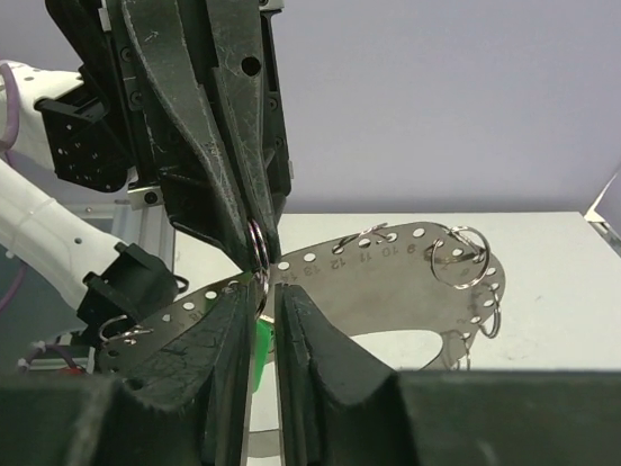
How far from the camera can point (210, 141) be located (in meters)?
0.171

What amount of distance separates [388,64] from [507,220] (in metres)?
0.356

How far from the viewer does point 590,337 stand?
67.3cm

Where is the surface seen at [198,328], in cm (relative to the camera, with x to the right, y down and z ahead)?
(-2.4, 2.0, 10.2)

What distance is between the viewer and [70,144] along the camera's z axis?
12.47 inches

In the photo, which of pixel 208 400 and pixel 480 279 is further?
pixel 480 279

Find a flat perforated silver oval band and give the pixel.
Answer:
(386,259)

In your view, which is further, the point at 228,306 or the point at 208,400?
the point at 228,306

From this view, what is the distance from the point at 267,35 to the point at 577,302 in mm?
668

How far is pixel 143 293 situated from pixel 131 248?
4.8cm

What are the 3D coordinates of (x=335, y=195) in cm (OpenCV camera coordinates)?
(4.0, -6.1, 80.1)

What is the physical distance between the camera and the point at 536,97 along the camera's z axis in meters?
0.748

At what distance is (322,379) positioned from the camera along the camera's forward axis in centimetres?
7.4

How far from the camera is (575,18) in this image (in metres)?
0.674

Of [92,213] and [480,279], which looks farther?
[92,213]

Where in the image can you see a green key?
(257, 360)

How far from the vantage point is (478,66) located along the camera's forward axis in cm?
69.6

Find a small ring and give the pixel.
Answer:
[258,238]

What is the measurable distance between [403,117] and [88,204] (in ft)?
1.611

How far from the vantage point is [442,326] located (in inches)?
7.60
